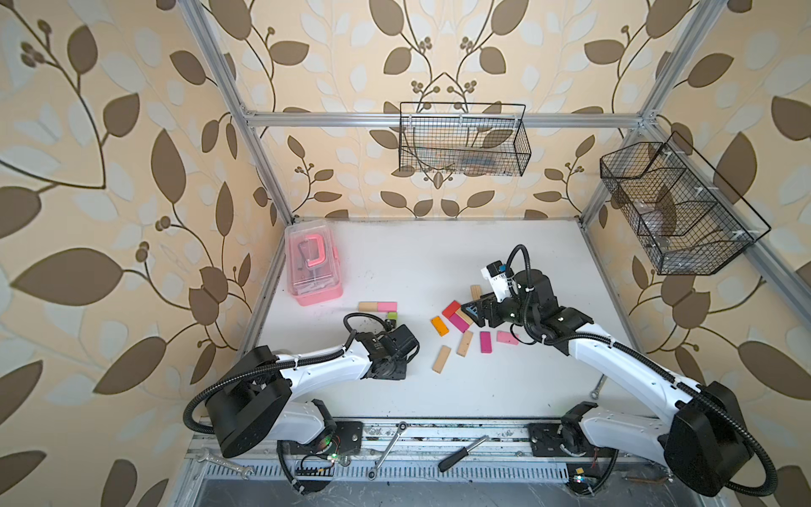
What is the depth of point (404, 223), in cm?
122.7
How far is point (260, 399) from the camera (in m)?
0.425
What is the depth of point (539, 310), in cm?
62.1
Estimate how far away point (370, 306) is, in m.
0.984
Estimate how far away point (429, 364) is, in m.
0.872
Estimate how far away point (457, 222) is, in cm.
123.9
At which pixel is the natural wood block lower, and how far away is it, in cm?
(444, 352), 89.0 cm
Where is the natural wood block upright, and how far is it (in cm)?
(466, 338), 91.7 cm
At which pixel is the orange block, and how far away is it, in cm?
(442, 330), 93.2 cm
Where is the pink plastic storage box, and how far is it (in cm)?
(313, 258), 96.0 cm
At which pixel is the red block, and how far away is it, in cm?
(448, 311), 96.8 cm
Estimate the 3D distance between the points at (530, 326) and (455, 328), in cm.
34.5
